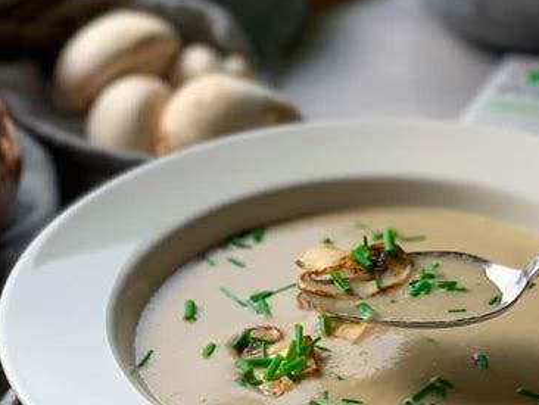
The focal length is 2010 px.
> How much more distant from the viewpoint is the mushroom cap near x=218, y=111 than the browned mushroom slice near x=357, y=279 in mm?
129 mm
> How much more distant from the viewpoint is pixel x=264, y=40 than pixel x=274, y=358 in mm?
311 mm
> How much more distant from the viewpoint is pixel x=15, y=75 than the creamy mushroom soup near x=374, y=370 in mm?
206 mm
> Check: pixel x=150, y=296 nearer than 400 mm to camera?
no
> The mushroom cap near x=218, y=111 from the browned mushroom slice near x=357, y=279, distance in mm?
156 mm
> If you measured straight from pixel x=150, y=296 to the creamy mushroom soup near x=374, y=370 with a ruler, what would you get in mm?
91 mm
